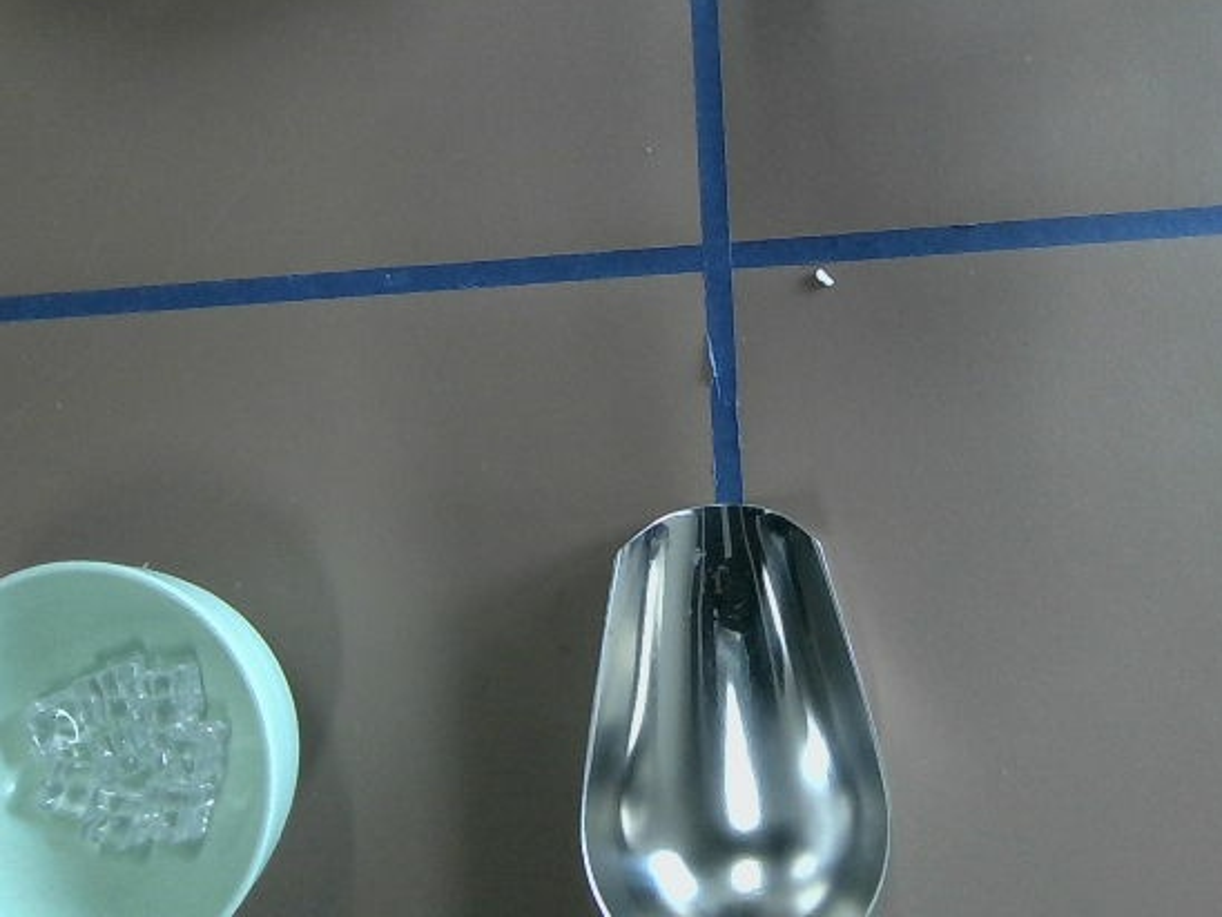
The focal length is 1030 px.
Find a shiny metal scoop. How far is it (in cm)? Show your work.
Position in the image: (736, 793)
Endpoints: (594, 711), (866, 711)
Size in pixels = 866 − 594 = 272 px
Physical size ≈ 9.0 cm
Distance = focal length × physical size ÷ size in pixels = 1030 × 9.0 ÷ 272 = 34.1 cm
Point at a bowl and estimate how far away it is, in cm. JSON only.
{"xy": [72, 614], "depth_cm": 37.9}
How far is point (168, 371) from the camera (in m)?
0.392
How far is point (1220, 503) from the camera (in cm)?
35.4
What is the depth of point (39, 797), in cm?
38.0
